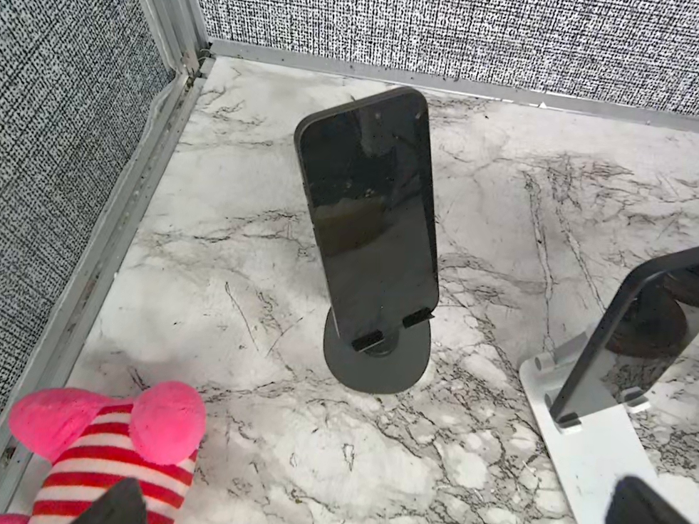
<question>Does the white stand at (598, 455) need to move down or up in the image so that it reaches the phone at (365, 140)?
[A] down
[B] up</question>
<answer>[B] up</answer>
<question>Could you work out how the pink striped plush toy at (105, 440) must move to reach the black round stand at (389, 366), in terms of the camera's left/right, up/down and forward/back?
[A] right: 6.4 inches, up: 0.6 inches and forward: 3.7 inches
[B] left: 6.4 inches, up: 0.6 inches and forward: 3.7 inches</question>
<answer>[A] right: 6.4 inches, up: 0.6 inches and forward: 3.7 inches</answer>
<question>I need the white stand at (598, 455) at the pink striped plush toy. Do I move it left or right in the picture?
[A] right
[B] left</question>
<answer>[B] left</answer>
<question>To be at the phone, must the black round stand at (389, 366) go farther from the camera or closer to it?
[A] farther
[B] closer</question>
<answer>[B] closer</answer>
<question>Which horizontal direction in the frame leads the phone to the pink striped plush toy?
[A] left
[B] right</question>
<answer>[A] left</answer>
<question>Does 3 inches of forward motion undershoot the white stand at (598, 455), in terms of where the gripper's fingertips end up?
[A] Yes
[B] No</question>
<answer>[A] Yes</answer>
